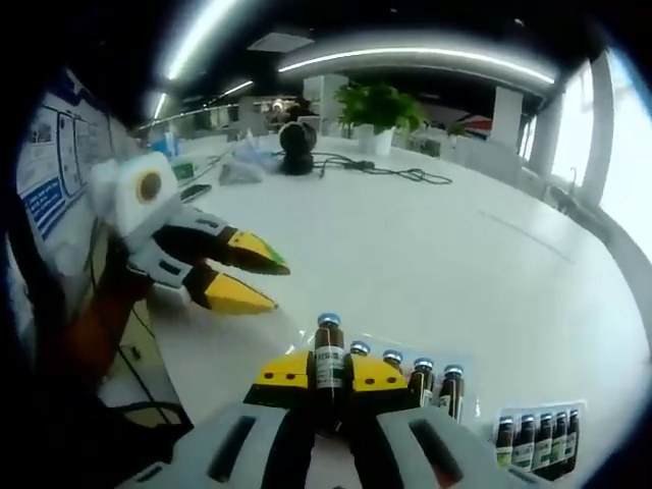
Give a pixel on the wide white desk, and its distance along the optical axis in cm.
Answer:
(408, 245), 27.9 cm

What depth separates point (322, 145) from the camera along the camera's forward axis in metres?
0.980

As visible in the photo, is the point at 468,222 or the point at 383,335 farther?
the point at 468,222

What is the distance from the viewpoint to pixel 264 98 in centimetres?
409.2

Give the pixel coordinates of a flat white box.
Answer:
(402,349)

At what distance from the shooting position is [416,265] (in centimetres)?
24.5

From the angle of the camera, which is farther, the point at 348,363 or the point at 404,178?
the point at 404,178

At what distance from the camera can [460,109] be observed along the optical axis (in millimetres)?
3315

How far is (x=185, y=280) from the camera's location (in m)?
0.124

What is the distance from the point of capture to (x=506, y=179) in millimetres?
1270

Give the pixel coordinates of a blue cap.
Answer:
(328,319)

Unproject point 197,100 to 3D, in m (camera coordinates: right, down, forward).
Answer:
(-3.434, -3.663, 3.443)

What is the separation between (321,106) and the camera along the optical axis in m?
3.451

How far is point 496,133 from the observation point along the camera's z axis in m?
3.010

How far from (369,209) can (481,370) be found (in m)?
0.299

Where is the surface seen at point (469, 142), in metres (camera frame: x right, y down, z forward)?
(0.999, -0.822, 1.265)

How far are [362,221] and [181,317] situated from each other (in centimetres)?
27.4

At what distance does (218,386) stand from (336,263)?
6.89 inches

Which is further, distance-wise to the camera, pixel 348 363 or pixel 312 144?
pixel 312 144

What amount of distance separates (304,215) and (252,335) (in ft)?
0.715
